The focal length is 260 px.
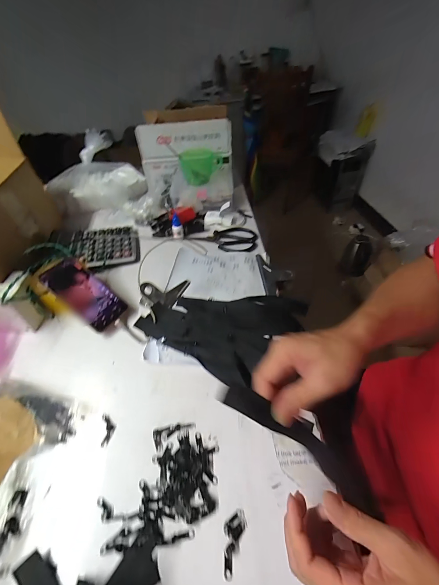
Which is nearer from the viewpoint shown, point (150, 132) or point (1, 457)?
point (1, 457)

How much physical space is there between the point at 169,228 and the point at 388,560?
2.133ft

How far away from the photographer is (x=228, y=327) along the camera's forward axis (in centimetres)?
44.5

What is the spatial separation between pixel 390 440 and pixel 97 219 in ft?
2.705

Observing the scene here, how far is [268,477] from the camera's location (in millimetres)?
314

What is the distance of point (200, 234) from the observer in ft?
2.236

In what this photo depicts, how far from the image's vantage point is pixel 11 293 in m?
0.434

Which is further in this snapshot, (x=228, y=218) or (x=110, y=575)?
(x=228, y=218)

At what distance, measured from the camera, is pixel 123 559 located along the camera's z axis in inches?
10.63

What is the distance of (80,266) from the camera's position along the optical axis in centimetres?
51.1

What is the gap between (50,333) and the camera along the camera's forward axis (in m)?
0.489

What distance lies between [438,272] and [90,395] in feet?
1.685

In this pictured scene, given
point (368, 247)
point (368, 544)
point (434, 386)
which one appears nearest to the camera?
point (368, 544)

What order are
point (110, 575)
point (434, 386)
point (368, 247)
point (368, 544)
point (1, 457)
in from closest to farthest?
point (368, 544), point (110, 575), point (1, 457), point (434, 386), point (368, 247)

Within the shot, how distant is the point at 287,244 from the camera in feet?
7.072

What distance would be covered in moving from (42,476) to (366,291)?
1402 mm

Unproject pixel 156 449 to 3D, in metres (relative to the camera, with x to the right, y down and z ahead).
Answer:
(-0.084, 0.209, 0.341)

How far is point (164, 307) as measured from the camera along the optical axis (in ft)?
1.605

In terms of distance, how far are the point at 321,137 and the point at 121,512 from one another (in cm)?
243.7

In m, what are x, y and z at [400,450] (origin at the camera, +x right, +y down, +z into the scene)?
(0.252, 0.221, 0.359)

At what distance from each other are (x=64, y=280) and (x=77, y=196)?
38.3cm

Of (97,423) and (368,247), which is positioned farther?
(368,247)

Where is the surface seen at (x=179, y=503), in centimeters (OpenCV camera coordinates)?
(-4.7, 24.5, 29.8)
